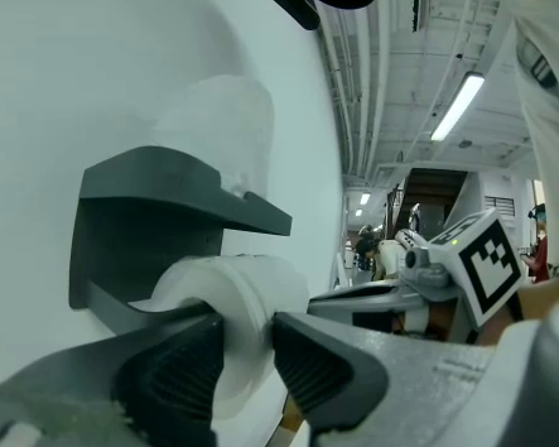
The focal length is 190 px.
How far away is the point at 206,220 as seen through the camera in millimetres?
209

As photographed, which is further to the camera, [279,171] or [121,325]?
[279,171]

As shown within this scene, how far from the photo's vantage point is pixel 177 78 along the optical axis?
0.142 meters

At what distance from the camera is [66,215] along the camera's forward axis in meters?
0.075

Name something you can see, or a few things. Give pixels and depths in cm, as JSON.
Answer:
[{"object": "old roll", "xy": [230, 294], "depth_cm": 10.0}]

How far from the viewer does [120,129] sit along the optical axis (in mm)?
102

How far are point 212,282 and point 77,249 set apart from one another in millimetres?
95

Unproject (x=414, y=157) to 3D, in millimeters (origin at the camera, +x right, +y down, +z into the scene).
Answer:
(2472, -1140, 3102)

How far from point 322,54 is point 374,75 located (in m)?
0.589

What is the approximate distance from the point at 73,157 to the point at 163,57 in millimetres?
129

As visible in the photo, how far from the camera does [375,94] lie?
1.749 metres

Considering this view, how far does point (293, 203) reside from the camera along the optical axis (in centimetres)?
54.5

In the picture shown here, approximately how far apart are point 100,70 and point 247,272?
0.589ft

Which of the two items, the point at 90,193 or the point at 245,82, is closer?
the point at 90,193

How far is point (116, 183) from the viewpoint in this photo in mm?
60

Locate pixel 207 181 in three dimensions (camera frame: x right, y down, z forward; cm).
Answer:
(-3.0, -1.8, 7.4)

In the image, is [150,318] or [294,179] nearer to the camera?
[150,318]

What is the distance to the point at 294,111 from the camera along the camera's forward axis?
1.714ft
